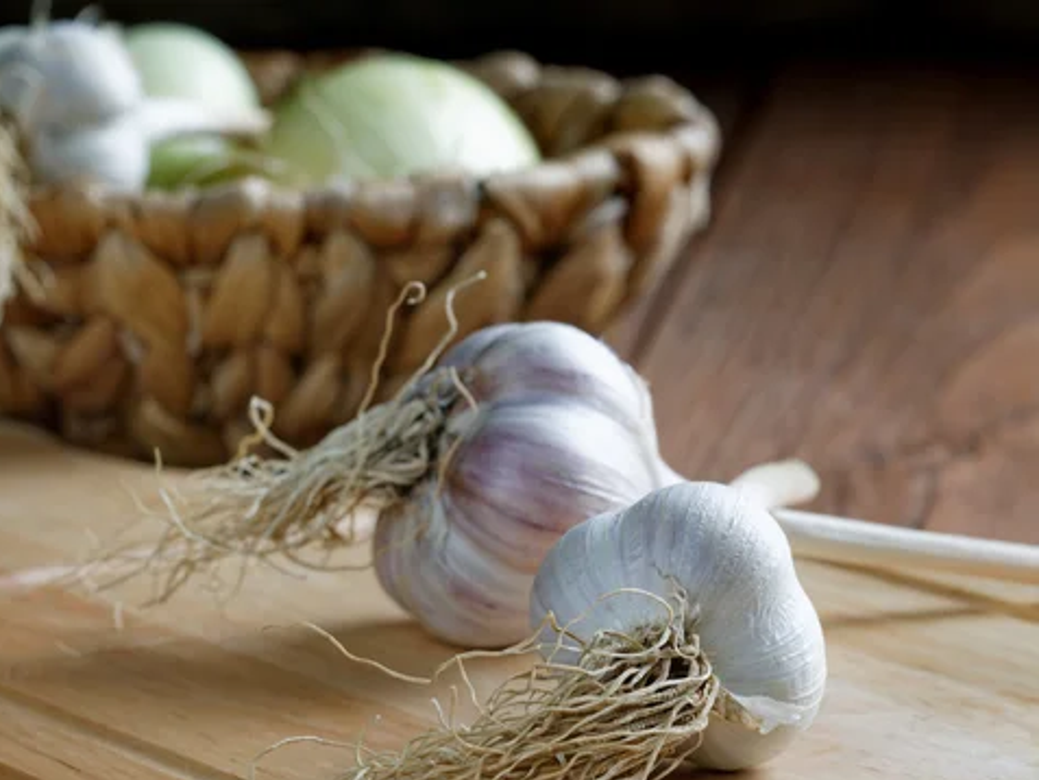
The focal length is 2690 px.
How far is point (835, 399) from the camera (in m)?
0.75
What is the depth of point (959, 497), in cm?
67.5
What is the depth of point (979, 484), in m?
0.68
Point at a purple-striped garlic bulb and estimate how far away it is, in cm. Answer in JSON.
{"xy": [515, 476], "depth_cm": 53.2}
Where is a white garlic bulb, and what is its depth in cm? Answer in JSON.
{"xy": [75, 101], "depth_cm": 66.6}
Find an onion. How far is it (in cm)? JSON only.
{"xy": [397, 123], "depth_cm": 71.1}
